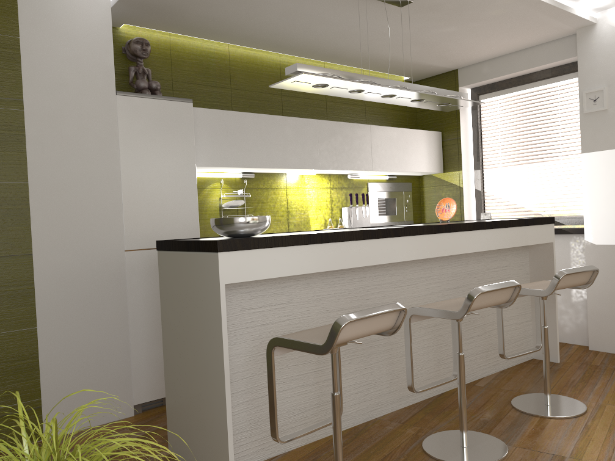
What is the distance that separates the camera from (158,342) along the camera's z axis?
359cm

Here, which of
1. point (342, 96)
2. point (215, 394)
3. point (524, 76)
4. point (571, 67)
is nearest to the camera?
point (215, 394)

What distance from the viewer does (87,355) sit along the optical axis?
3307mm

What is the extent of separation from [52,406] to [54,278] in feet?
2.47

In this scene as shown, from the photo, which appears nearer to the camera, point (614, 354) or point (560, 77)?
point (614, 354)

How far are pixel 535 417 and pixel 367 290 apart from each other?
1.20 meters

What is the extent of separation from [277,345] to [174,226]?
177 centimetres

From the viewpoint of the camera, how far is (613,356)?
14.1ft

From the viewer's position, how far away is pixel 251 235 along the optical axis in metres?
2.77

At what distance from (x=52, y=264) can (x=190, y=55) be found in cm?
201

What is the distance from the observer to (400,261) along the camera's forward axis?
10.1 feet

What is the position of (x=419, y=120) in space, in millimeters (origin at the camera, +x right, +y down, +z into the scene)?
(1228, -1208, 5951)

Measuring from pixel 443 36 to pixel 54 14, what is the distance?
2.94 meters

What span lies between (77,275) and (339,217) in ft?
8.64

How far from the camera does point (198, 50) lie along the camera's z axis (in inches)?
170

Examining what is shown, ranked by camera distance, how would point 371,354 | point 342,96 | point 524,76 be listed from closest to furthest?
point 371,354, point 342,96, point 524,76

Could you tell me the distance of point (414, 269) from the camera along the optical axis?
3471 millimetres

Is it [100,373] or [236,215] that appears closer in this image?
[100,373]

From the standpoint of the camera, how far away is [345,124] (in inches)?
191

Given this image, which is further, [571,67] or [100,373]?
[571,67]

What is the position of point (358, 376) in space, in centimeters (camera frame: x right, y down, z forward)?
(29, 85, 315)

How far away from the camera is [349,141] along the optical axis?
4.88 m

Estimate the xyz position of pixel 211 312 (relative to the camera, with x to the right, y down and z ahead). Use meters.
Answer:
(-0.43, 0.37, 2.43)
